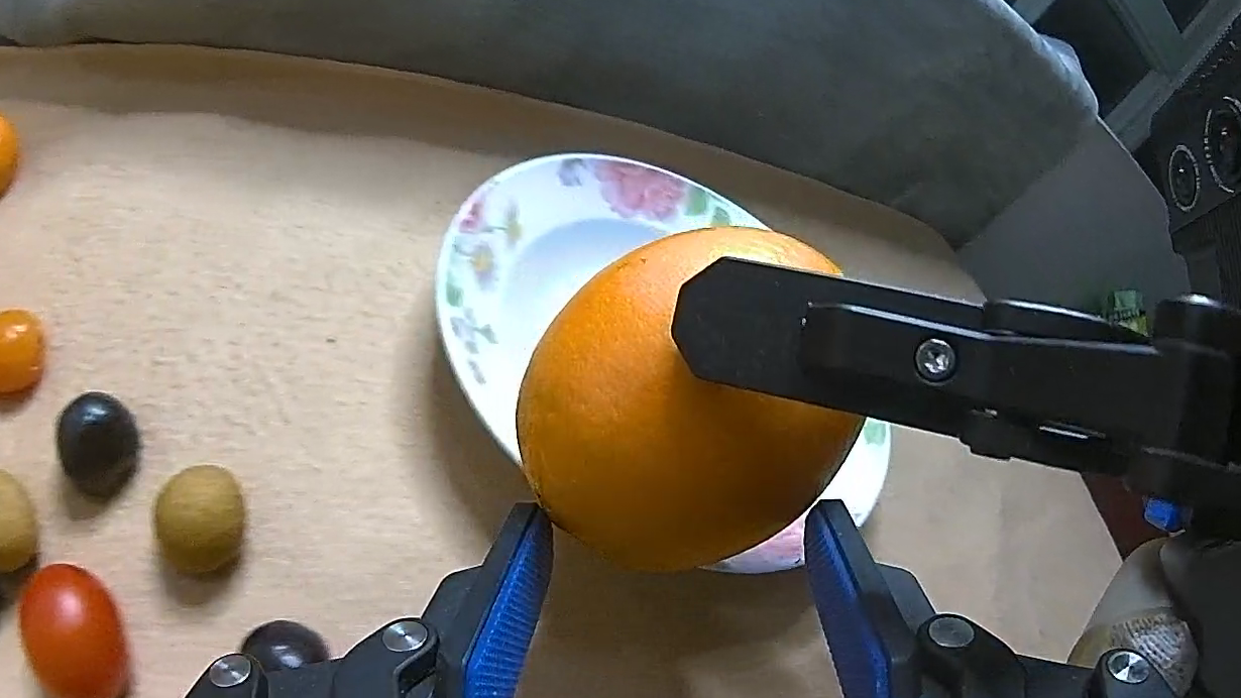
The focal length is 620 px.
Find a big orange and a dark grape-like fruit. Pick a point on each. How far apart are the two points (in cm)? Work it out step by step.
Big orange: pixel (663, 469), depth ≈ 10.1 cm
Dark grape-like fruit: pixel (281, 643), depth ≈ 10.6 cm
Offset across the image ≈ 9.7 cm
Depth offset = 10.6 - 10.1 = 0.5 cm
Distance = sqrt(offset across the image^2 + depth offset^2) = sqrt(9.7^2 + 0.5^2) = 9.7 cm
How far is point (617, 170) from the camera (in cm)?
25.5
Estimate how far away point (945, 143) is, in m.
0.384
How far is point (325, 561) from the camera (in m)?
0.136
